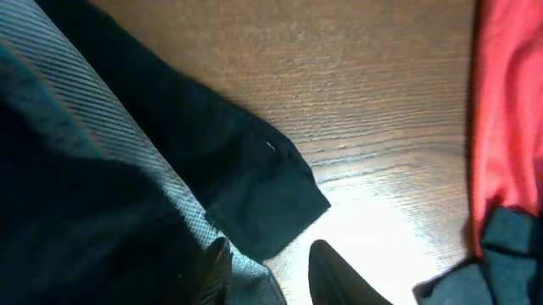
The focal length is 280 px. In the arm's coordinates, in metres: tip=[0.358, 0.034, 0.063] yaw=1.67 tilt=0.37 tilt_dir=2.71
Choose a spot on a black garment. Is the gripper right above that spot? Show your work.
Black garment: at (240, 165)
Spot straight below the gripper: (245, 194)
Error right in the image ≈ -0.002 m
Error up in the image ≈ 0.017 m
Image right, in the arm's axes = (cos(yaw), sin(yaw)) = (cos(1.67), sin(1.67)) = (-0.099, 0.995)
Image up, in the arm's axes = (-sin(yaw), cos(yaw)) = (-0.995, -0.099)
Move = error right × image right + error up × image up = -0.002 × (-0.099, 0.995) + 0.017 × (-0.995, -0.099) = (-0.017, -0.004) m
New position = tip + move = (0.358, 0.034) + (-0.017, -0.004) = (0.341, 0.030) m
Length of the move = √((-0.017)² + (-0.004)²) = 0.017 m
Lined up (within 0.02 m)? 0.017 < 0.02, so yes
